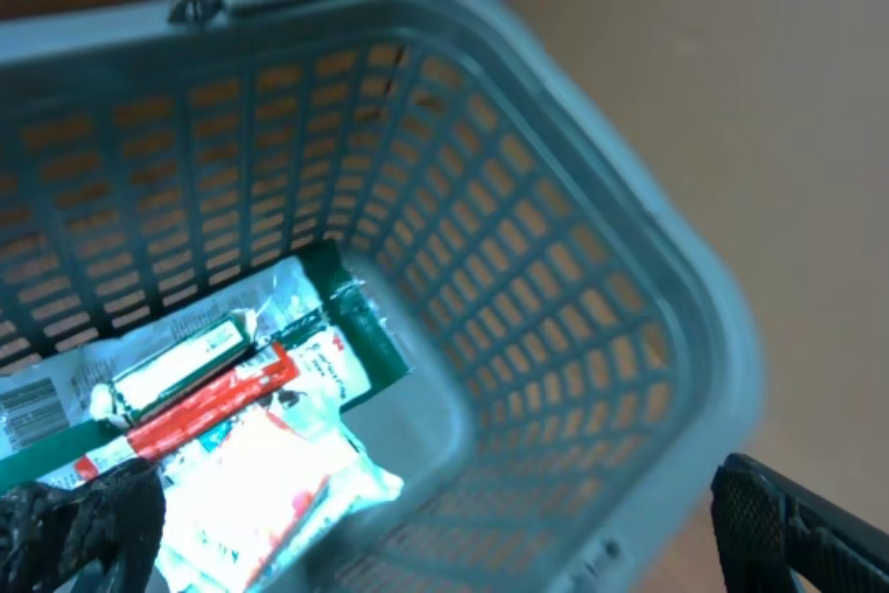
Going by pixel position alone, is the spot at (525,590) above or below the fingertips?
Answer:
Below
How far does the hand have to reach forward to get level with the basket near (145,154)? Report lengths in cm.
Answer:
20.4 cm
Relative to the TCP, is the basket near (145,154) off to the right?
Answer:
No
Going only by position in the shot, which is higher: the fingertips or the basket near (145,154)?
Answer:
The basket near (145,154)
